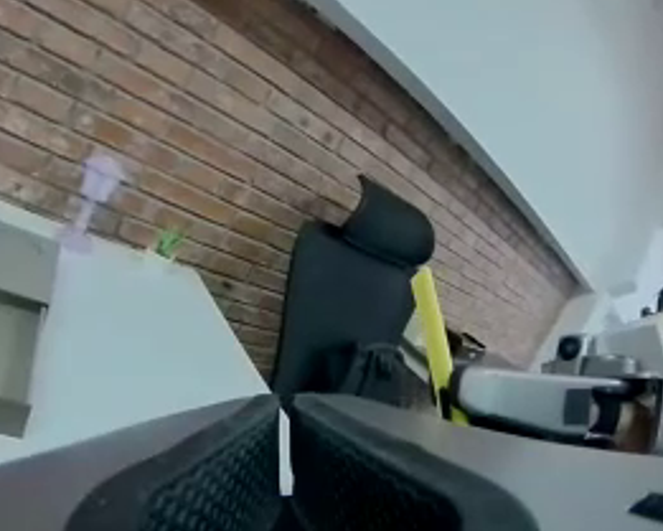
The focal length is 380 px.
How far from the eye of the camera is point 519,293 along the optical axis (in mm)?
2098

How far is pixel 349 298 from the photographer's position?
912 mm

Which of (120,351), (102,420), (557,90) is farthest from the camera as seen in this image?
(557,90)

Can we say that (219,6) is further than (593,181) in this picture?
No

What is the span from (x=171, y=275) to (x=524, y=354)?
8.495ft

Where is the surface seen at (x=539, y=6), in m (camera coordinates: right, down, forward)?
(0.722, -0.826, 1.040)

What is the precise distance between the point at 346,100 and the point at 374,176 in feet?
0.821

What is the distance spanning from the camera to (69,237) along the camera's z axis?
598 mm

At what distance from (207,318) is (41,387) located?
14.67 inches

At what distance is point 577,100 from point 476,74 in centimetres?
75.9

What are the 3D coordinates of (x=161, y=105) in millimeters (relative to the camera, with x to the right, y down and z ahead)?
(-344, -323, 684)

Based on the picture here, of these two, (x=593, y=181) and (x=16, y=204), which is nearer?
(x=16, y=204)

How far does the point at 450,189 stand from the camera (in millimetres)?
1341

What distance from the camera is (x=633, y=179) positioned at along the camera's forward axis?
2.328 meters

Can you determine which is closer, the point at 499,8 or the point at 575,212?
the point at 499,8

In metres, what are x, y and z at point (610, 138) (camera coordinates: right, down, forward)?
(1.514, -0.625, 1.785)

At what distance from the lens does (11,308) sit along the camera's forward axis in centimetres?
35.4

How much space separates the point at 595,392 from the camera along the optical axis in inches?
7.47

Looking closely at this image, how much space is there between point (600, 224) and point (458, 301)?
4.038ft

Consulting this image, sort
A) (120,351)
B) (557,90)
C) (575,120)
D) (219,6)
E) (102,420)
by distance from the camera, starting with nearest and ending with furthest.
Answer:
1. (102,420)
2. (120,351)
3. (219,6)
4. (557,90)
5. (575,120)

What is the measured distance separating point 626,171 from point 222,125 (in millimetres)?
2556

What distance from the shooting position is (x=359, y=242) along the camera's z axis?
0.876 m

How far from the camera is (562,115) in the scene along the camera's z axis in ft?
4.463
